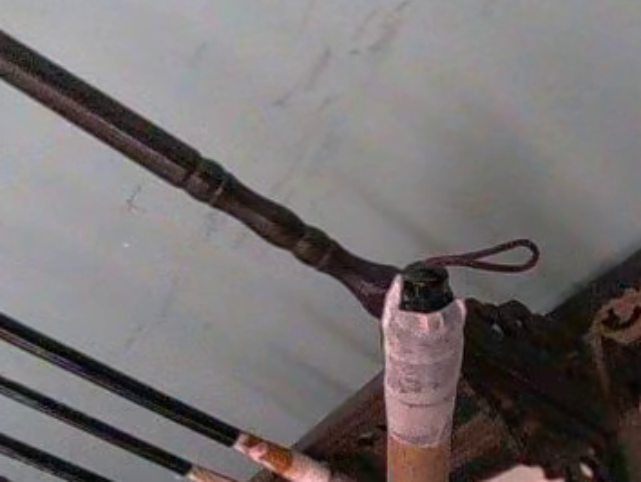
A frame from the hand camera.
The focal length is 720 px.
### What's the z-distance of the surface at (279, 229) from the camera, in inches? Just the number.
9.1

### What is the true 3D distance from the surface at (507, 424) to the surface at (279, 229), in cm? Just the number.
10.2

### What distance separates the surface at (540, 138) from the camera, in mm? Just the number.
323

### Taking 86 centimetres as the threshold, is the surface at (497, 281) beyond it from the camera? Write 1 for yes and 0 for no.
0

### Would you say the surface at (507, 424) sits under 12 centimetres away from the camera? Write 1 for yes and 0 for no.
0

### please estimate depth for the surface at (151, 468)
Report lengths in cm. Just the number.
59.7

